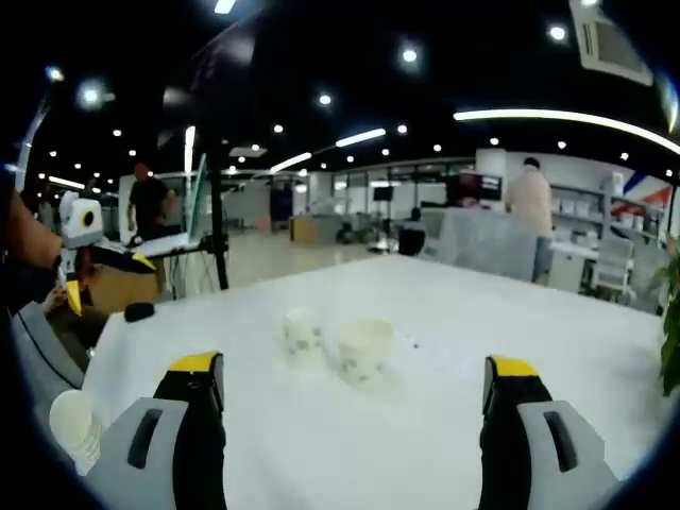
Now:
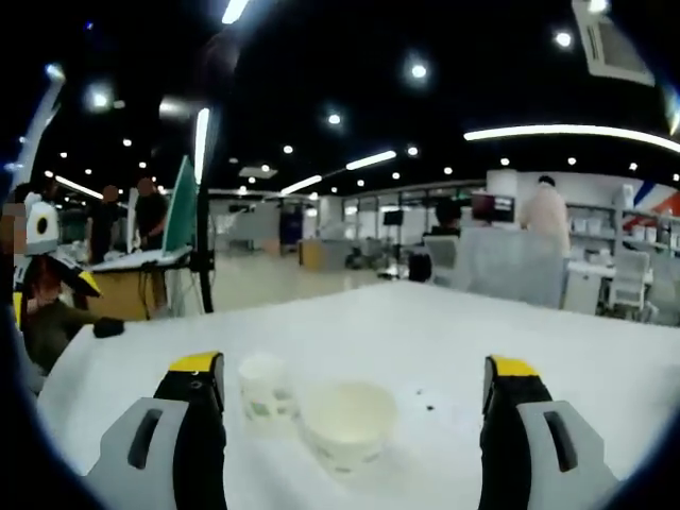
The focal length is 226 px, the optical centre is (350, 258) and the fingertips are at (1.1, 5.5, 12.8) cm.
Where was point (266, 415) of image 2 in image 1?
[305, 349]
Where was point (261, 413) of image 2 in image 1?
[303, 347]
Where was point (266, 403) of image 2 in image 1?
[306, 339]
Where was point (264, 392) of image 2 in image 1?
[303, 332]
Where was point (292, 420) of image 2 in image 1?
[322, 353]
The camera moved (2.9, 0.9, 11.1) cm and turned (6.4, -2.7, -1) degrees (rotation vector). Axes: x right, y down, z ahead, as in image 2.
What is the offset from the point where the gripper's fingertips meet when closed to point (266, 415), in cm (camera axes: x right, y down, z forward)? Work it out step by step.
Match in image 1: (305, 349)
Lens distortion: too large to triangulate
Depth: about 16.6 cm
Right of the camera: about -8.1 cm
Down from the camera: about 15.1 cm
Offset = (right, down, depth) - fingertips = (-8.1, 15.1, 16.6) - (1.1, 5.5, 12.8) = (-9.2, 9.6, 3.8) cm
Would closing now pinch that exact spot? no
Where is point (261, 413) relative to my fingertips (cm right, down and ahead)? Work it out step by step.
Match in image 1: (303, 347)
Lens distortion: too large to triangulate
Depth: about 16.5 cm
Right of the camera: about -8.4 cm
Down from the camera: about 14.8 cm
Offset = (right, down, depth) - fingertips = (-8.4, 14.8, 16.5) - (1.1, 5.5, 12.8) = (-9.5, 9.3, 3.7) cm
Would closing now pinch that exact spot? no
